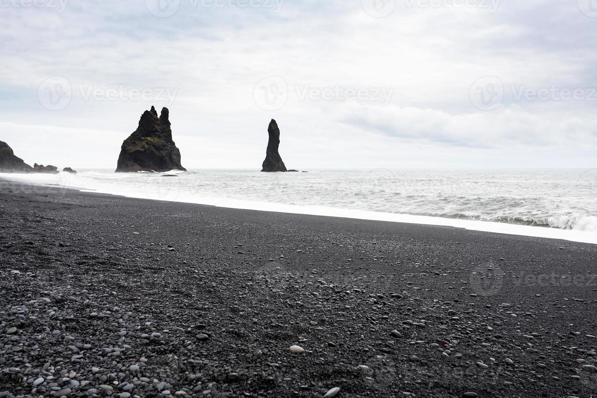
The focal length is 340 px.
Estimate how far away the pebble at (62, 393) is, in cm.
217.6
